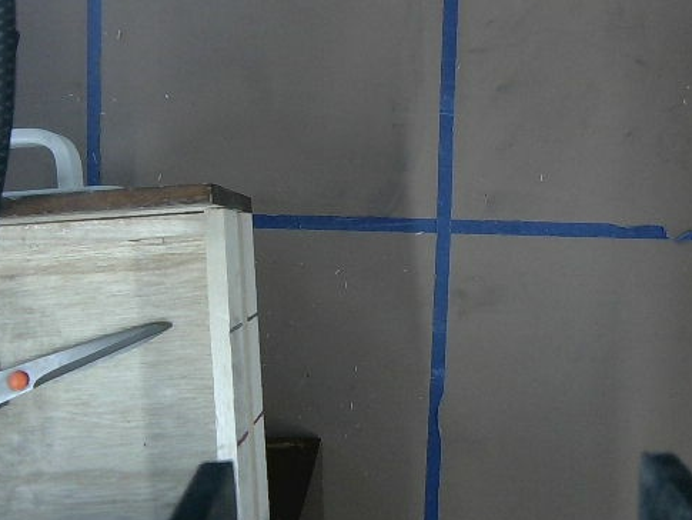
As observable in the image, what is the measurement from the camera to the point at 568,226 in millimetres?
449

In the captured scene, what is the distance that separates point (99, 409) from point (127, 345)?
3.8cm

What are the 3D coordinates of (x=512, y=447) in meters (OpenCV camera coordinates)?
(0.119, 0.133, 0.471)

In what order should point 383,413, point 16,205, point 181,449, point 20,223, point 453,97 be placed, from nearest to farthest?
point 16,205, point 20,223, point 181,449, point 453,97, point 383,413

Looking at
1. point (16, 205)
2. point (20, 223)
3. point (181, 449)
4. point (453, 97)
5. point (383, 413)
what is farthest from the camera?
point (383, 413)

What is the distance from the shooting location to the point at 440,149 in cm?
44.9

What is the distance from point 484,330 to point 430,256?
0.065m

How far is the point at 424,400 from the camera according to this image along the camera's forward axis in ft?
1.547

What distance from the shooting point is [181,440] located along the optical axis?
1.170ft

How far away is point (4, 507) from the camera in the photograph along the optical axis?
0.364 metres

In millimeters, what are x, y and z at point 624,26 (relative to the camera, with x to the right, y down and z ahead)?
(187, -157, 429)

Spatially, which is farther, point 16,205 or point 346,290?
point 346,290

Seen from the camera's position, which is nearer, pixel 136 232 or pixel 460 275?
pixel 136 232

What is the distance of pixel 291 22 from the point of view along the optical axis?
0.445 meters

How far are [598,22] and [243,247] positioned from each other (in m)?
0.284

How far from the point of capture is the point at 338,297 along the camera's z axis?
467 mm

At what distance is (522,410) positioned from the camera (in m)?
0.467

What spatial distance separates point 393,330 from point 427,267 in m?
0.050

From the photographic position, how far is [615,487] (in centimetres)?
46.9

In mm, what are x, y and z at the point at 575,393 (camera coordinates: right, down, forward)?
(162, 94, 463)

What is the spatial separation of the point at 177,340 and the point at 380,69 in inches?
8.78

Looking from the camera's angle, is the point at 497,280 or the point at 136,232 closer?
the point at 136,232

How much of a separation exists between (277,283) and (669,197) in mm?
277
